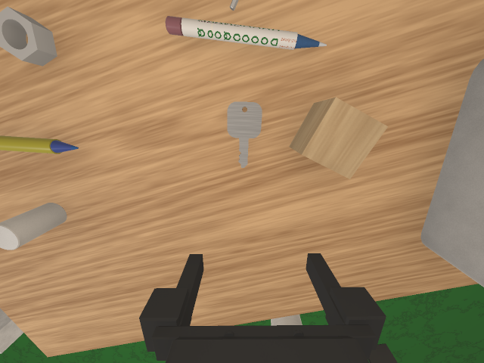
To bring the jaws onto the nut vertically in the wrist view, the gripper should travel 16.6 cm up.
In the plane normal to the approach direction, the tool must move to align with the cylinder by 18.3 cm left and 2.9 cm up.
Measured from the fingertips in the gripper frame, the pen at (x=238, y=33) lies 1.3 cm left, 16.4 cm up and 1.9 cm forward.
To touch the marker at (x=34, y=144), the robot must shift its gripper 17.6 cm left, 9.2 cm up and 2.3 cm forward.
Measured left/right from the fingertips, the block sits 4.8 cm right.
